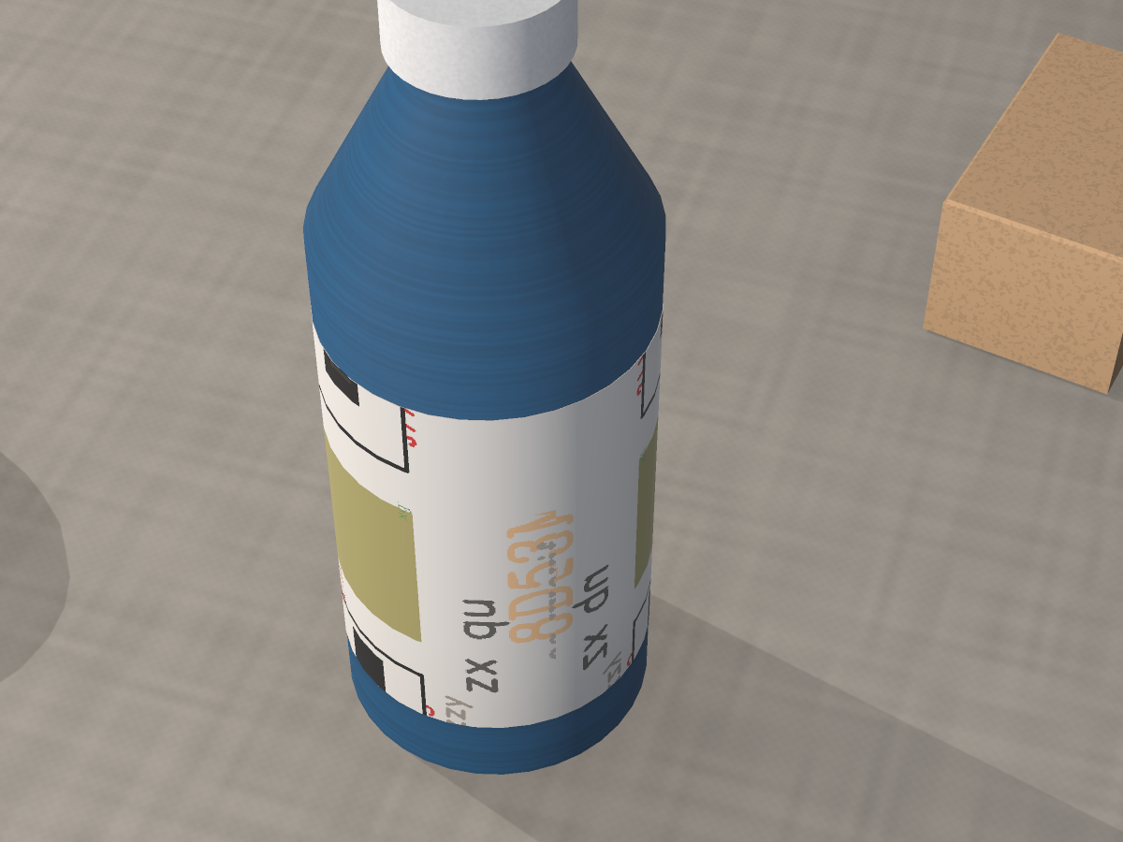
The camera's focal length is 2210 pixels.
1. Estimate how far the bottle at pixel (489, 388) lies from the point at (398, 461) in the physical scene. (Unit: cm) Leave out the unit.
2.6
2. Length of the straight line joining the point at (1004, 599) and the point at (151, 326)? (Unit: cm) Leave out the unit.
20.2
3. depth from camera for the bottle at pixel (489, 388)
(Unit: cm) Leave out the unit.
34.8
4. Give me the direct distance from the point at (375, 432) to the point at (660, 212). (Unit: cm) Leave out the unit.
5.9
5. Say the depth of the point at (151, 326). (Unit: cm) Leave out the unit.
50.9
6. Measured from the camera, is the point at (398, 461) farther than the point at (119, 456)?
no
